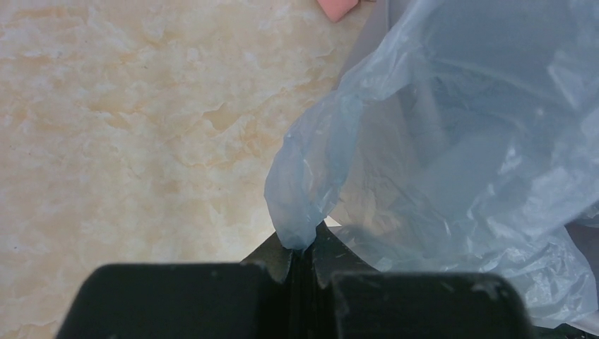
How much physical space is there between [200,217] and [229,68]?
0.176 metres

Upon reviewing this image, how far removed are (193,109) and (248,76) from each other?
74 millimetres

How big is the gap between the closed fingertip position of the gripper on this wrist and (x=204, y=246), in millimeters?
239

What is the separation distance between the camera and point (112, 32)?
13.29 inches

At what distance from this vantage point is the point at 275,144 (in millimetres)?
361

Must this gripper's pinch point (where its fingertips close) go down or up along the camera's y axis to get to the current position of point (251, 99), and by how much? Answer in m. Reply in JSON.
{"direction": "up", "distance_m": 0.101}

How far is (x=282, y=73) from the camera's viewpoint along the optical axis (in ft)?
1.192

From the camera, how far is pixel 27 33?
32.6 centimetres

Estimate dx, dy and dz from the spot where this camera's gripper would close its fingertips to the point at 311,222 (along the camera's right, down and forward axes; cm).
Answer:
(0.2, -0.2, -4.9)

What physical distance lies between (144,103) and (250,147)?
127 mm

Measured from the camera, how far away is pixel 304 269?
0.094 metres

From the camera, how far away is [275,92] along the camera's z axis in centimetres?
36.2

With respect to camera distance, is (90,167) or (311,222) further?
(90,167)

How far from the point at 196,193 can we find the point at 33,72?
0.710ft

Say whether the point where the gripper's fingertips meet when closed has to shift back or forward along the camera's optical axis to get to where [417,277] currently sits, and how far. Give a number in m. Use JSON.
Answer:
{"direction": "back", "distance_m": 0.115}

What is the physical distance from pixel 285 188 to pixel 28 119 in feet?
1.214

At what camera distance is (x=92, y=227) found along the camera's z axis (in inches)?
13.04

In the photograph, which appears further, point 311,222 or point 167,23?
point 167,23

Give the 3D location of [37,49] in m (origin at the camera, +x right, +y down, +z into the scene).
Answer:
(-0.289, -0.130, 0.327)

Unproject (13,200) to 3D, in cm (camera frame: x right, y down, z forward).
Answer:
(-31.0, 3.3, 32.1)

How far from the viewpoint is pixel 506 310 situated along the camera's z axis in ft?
0.106

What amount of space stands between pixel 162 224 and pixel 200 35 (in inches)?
8.70

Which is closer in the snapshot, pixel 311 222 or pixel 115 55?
pixel 311 222

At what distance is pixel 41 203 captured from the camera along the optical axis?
324 mm

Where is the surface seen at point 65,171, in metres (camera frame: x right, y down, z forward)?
(-0.260, 0.002, 0.328)
